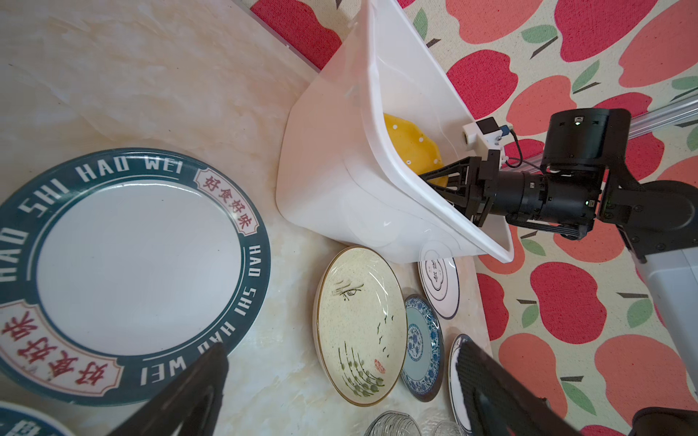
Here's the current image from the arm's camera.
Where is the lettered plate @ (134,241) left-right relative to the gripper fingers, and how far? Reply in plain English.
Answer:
16.8 centimetres to the left to line up with the lettered plate @ (134,241).
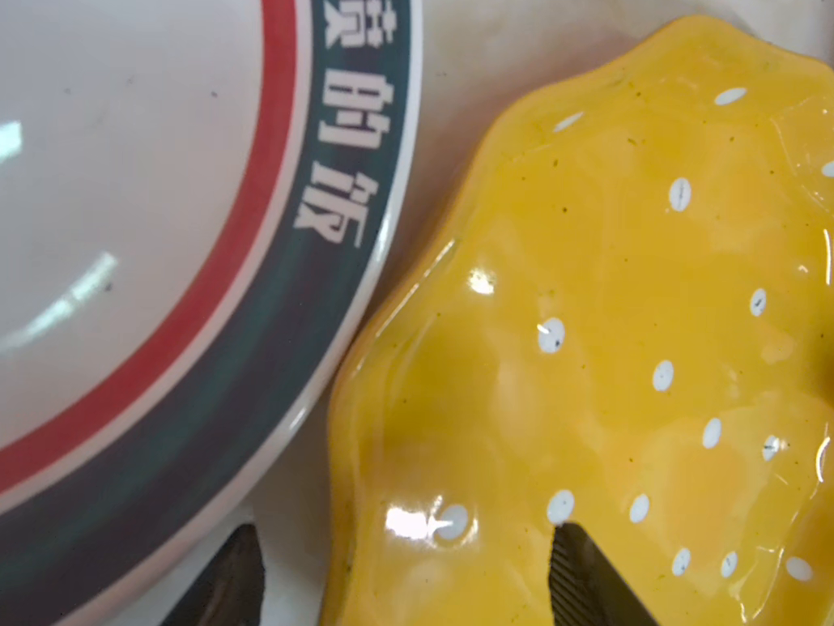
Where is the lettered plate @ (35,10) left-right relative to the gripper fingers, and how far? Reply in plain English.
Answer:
5.6 centimetres to the left to line up with the lettered plate @ (35,10).
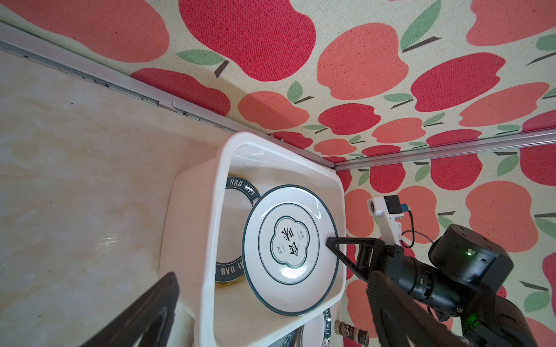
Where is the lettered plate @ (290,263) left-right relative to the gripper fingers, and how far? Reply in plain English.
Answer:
2.5 centimetres to the right to line up with the lettered plate @ (290,263).
